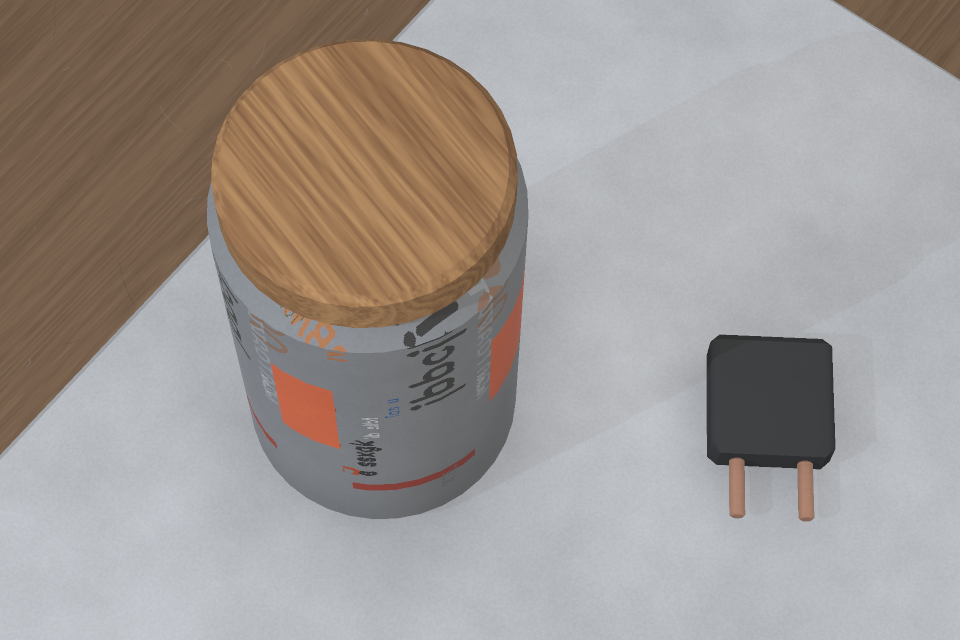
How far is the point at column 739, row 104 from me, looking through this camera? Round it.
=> 0.62 metres.
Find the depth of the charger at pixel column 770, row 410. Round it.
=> 0.56 metres.
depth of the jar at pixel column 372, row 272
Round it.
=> 0.44 metres.
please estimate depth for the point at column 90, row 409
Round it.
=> 0.58 metres.
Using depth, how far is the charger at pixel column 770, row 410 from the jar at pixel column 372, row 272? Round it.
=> 0.16 metres.
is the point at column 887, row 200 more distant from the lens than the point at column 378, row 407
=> Yep.
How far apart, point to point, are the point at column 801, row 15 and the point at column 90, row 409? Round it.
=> 0.25 metres.
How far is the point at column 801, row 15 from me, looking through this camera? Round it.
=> 0.64 metres.
